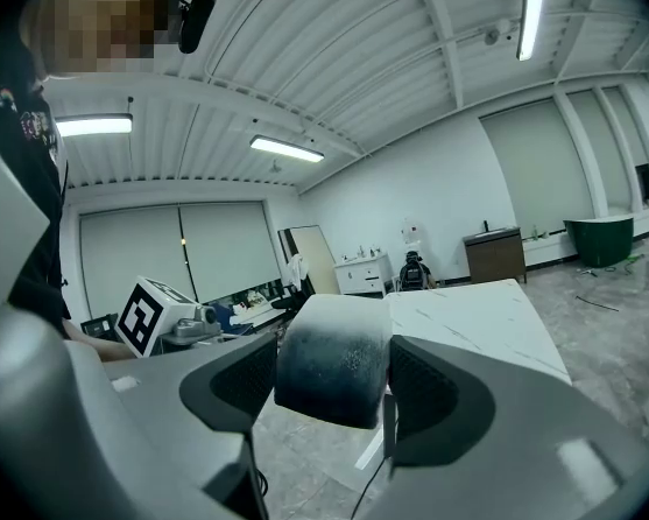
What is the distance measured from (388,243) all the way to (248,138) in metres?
3.020

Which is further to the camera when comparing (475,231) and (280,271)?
(280,271)

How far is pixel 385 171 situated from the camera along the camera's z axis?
3016 mm

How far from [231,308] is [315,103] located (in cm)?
366.8

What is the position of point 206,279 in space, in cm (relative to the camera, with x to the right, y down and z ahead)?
(-218.4, 37.2, 296.5)

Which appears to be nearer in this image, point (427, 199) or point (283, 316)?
point (427, 199)

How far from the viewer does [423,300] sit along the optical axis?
798 mm

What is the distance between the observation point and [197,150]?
1987 mm

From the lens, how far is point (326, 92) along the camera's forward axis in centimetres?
160.1

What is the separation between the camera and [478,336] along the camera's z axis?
0.400 m

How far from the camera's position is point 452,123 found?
78.35 inches

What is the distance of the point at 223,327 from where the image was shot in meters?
2.254

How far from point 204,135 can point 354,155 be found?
2.509 m

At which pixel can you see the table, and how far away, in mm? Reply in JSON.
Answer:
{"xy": [479, 307], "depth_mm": 535}

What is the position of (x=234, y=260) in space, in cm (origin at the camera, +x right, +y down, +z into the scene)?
(-182.0, 2.4, 339.0)

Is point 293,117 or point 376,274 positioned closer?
point 293,117

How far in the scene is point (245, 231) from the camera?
142.33 inches

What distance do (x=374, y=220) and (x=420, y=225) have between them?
91.8cm
